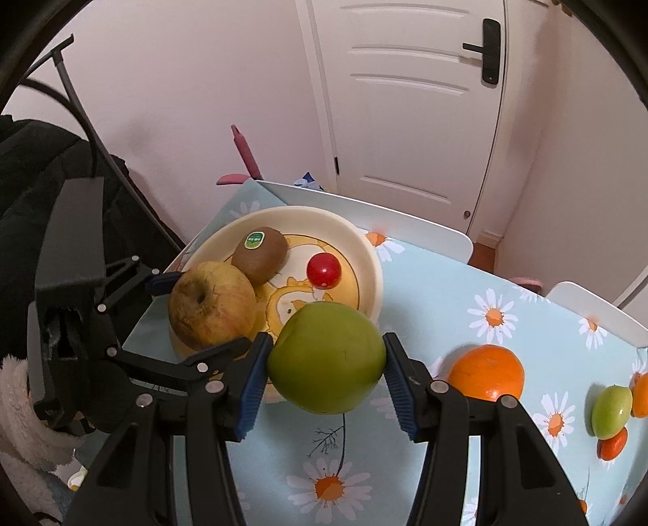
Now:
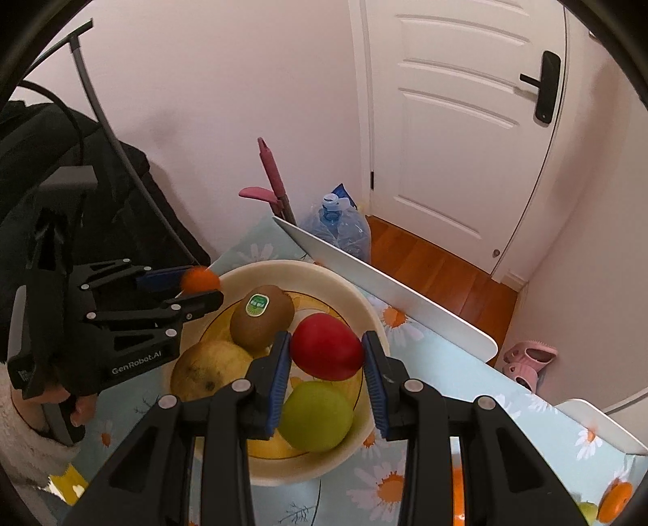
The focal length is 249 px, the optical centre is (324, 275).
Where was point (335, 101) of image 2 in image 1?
[293, 94]
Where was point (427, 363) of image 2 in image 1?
[412, 270]
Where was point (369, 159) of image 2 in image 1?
[331, 145]
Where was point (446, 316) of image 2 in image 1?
[419, 224]
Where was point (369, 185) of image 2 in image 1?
[335, 170]
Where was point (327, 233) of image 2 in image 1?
hidden
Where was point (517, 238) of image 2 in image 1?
[485, 197]
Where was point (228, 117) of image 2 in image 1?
[196, 119]
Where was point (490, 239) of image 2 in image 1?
[459, 202]
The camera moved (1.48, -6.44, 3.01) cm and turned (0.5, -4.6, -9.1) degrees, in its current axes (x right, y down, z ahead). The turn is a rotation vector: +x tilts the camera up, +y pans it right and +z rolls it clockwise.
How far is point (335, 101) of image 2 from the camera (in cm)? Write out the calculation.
Same point in image 1: (293, 94)
Lens distortion: too large to triangulate
Estimated depth ≈ 81.4 cm
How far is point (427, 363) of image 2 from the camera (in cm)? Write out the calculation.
Same point in image 1: (412, 270)
Lens distortion: too large to triangulate
Estimated depth ≈ 19.4 cm
